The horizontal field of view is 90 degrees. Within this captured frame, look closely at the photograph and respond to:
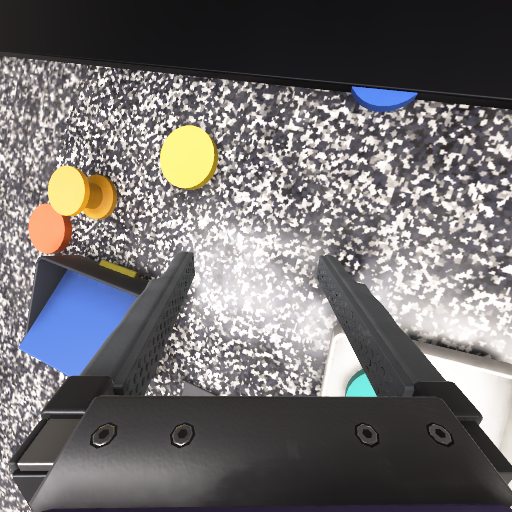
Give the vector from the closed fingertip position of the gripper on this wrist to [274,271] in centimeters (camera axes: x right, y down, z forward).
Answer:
(1.9, 1.0, 10.0)

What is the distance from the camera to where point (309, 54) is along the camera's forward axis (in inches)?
9.36

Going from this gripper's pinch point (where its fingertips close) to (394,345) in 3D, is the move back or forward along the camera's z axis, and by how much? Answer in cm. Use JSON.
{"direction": "back", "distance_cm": 7.9}

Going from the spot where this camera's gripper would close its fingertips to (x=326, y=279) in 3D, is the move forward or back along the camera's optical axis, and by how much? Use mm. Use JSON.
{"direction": "back", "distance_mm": 20}

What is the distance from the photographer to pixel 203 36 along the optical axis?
0.267 m

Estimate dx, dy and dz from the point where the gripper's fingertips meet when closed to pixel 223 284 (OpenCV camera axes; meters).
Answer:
(-0.037, 0.026, 0.117)

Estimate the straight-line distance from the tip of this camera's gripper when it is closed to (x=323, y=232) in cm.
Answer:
11.1

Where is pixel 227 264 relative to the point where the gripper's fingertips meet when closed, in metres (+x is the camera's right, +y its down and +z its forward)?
(-0.032, 0.003, 0.115)

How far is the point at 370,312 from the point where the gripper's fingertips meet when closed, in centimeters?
7.9

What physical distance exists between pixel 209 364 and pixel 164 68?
1.114ft

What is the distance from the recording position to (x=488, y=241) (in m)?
0.214

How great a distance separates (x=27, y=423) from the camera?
38.8cm

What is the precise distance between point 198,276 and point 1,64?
43.8cm

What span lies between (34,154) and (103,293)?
0.233m

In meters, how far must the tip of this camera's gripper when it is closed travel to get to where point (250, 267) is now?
0.108

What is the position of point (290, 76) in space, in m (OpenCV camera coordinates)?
(0.033, -0.172, 0.244)

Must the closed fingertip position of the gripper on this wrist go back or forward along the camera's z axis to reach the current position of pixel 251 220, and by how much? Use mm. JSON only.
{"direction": "forward", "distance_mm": 105}

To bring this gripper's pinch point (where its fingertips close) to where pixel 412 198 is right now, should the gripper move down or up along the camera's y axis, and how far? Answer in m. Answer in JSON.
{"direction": "up", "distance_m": 0.058}

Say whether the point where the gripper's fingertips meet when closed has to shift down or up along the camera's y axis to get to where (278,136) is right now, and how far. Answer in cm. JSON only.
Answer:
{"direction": "up", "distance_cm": 12.9}

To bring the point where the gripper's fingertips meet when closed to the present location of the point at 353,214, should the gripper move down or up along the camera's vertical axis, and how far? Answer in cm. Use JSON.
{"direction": "up", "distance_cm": 4.6}
